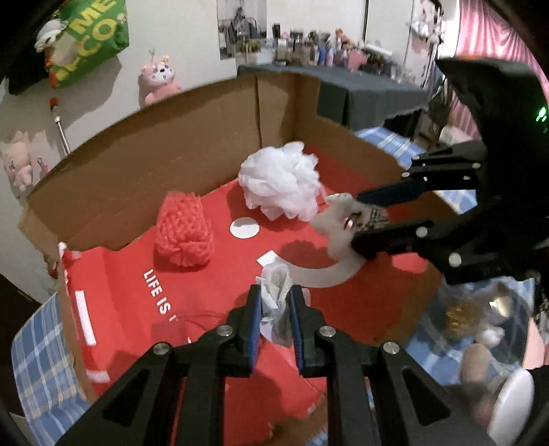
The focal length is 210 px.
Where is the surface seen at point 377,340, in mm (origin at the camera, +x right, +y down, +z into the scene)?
(89, 88, 151)

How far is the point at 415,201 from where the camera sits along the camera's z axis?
0.198 metres

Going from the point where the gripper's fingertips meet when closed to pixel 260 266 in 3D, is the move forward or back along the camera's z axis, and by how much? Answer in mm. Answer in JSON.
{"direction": "forward", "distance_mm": 73}

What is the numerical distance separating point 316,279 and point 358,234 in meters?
0.079

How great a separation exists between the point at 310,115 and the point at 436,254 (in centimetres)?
24.6

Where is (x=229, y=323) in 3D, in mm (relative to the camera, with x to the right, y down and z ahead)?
(-20, 37, 86)

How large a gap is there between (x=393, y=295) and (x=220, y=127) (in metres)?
0.259

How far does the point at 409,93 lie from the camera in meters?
0.805

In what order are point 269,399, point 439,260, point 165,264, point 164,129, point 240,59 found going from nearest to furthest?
point 439,260, point 269,399, point 164,129, point 165,264, point 240,59

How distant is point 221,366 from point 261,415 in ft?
0.371

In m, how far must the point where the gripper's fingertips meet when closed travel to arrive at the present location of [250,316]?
0.043

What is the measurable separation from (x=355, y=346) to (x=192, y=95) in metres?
0.232

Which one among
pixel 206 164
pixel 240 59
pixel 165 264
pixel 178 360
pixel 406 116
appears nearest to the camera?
pixel 178 360

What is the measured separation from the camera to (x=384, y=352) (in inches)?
2.36

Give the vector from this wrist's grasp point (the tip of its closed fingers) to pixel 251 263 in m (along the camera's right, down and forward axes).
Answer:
(-0.023, -0.009, 0.075)

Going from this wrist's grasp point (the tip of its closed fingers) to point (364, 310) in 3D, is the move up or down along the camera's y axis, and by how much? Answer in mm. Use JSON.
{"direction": "down", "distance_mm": 32}

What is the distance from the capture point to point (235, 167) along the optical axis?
26.6 cm

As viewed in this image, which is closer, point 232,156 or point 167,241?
point 167,241

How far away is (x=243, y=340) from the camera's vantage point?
73 mm

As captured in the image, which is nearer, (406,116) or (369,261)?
(369,261)

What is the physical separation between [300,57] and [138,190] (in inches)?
42.33

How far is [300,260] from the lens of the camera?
0.208 meters

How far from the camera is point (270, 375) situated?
0.473 ft

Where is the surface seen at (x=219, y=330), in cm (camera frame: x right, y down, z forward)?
(-2.3, 3.7, 7.7)

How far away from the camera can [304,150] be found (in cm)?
29.7

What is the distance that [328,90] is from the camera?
0.583 metres

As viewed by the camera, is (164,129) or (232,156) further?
(232,156)
